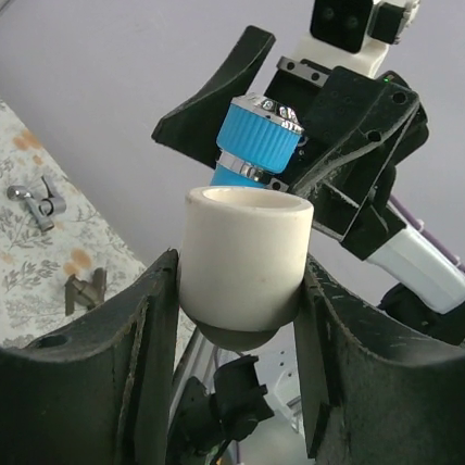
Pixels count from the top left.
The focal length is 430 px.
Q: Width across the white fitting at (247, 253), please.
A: About 3.3 cm
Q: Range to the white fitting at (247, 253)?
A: About 10.1 cm
